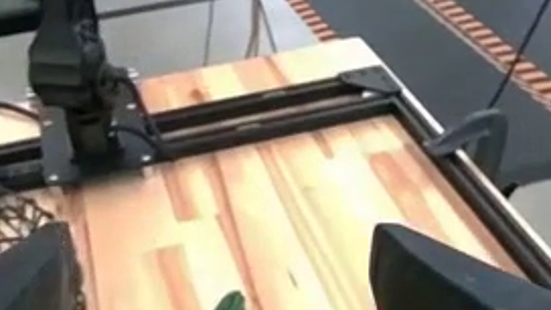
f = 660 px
> Is the point at column 244, row 304 in front of the point at column 389, row 37, as seen from the camera? Return a boolean.
True
> Is the point at column 86, row 217 in front of the point at column 549, row 102, as seen from the camera? Return a boolean.
True
> Is the point at column 541, row 152 in front of the point at column 434, row 41, as seen from the camera? Return a boolean.
True
